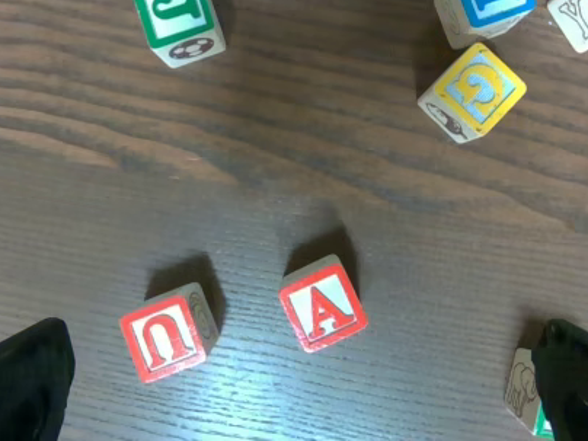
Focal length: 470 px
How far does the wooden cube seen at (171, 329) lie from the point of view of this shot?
19.9 cm

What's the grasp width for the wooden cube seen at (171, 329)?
3.7 cm

